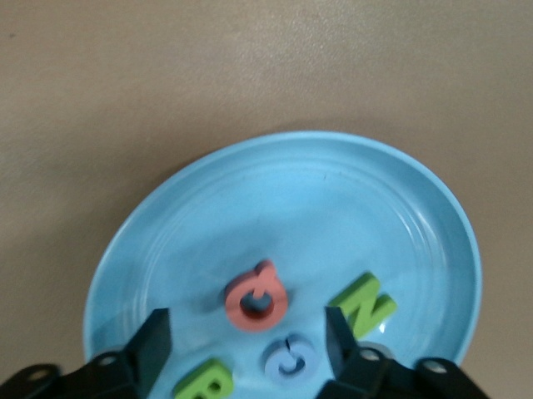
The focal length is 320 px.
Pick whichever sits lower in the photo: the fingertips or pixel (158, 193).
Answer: the fingertips
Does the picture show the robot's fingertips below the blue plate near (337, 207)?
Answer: yes
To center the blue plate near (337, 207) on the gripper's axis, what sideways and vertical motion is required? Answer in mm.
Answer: 47 millimeters right; 56 millimeters up
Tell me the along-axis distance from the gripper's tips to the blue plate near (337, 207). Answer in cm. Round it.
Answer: 1 centimeter
